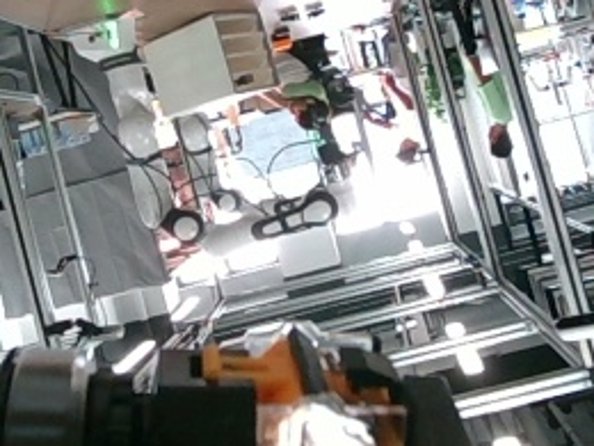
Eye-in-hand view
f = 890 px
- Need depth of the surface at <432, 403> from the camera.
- roughly 14.9 centimetres
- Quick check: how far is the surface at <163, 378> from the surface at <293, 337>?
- roughly 2.6 centimetres
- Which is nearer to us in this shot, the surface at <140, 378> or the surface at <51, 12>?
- the surface at <140, 378>
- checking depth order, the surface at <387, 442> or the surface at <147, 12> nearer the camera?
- the surface at <387, 442>
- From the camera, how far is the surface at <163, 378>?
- roughly 14.8 centimetres
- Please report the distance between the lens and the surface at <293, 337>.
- roughly 16.3 centimetres
